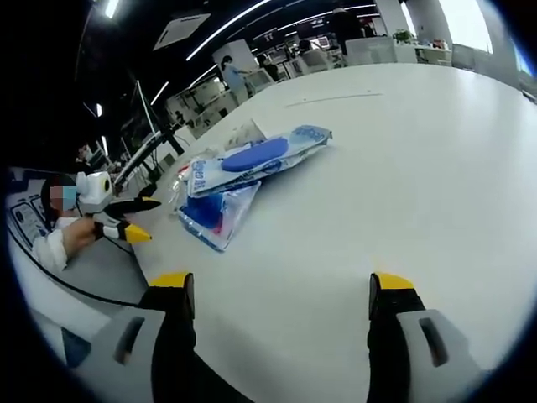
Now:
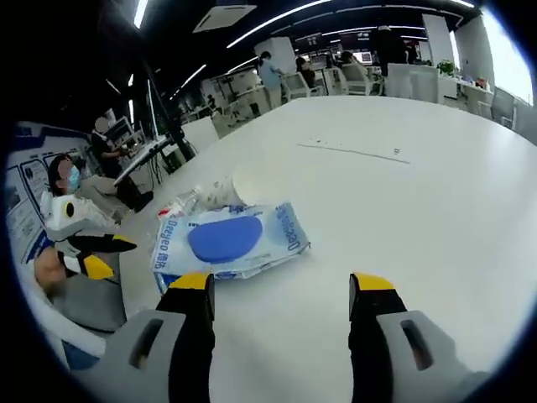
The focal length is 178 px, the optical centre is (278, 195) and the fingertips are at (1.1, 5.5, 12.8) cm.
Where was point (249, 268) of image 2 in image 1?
[292, 155]
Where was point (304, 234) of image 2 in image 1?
[326, 129]
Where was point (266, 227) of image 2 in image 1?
[290, 140]
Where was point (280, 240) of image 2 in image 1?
[307, 140]
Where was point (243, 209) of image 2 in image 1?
[263, 140]
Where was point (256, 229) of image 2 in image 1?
[283, 143]
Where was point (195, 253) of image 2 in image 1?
[231, 171]
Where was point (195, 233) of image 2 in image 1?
[227, 160]
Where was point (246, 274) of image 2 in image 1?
[290, 161]
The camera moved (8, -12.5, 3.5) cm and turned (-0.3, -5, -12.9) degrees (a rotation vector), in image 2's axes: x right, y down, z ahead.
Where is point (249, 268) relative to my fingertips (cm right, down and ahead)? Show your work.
Same point in image 1: (292, 155)
Lens distortion: small
With the camera's turn undone = (292, 155) rotated by (0.3, 5, 12.9) degrees = (317, 159)
Parallax in y = 159 - 268 = -109 px
Pixels from centre = 159 - 195 = -36 px
Depth = (focal length · move down - pixels from centre · move ahead) / parallax = (178 · (-12.5) - (-36) · 3.5) / (-109) = (-2225 - (-126)) / (-109) = -2099 / (-109) = 19.3 cm
Right of the camera ≈ -3.3 cm
Down from the camera ≈ 8.4 cm
Offset = (right, down, depth) - fingertips = (-3.3, 8.4, 19.3) - (1.1, 5.5, 12.8) = (-4.4, 2.9, 6.5) cm
If I closed now, would that point be between the fingertips? no
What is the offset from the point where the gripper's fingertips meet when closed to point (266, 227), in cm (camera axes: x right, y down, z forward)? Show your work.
Same point in image 1: (290, 140)
Lens distortion: small
With the camera's turn undone = (290, 140) rotated by (0.3, 5, 12.9) degrees = (318, 144)
Parallax in y = 144 - 227 = -83 px
Pixels from centre = 144 - 195 = -51 px
Depth = (focal length · move down - pixels from centre · move ahead) / parallax = (178 · (-12.5) - (-51) · 3.5) / (-83) = (-2225 - (-178.5)) / (-83) = -2046.5 / (-83) = 24.7 cm
Right of the camera = (x - centre x) · depth / focal length = (266 - 278) · 24.7 / 178 = -1.7 cm
Down from the camera = (y - centre y) · depth / focal length = (227 - 195) · 24.7 / 178 = 4.4 cm
Offset = (right, down, depth) - fingertips = (-1.7, 4.4, 24.7) - (1.1, 5.5, 12.8) = (-2.8, -1.1, 11.9) cm
If I closed now, would that point be between the fingertips? no
